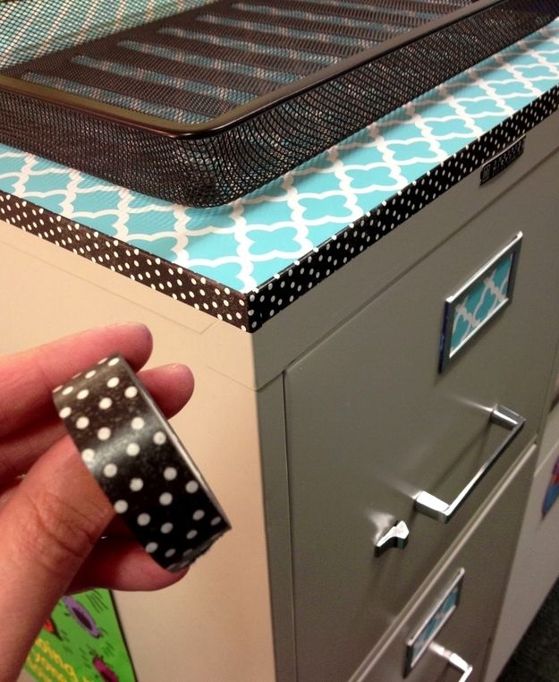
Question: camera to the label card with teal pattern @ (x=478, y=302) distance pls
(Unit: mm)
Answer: 551 mm

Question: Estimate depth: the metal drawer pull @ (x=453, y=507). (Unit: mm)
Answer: 565 mm

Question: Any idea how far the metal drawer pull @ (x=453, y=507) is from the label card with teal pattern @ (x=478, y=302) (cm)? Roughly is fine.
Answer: 10 cm

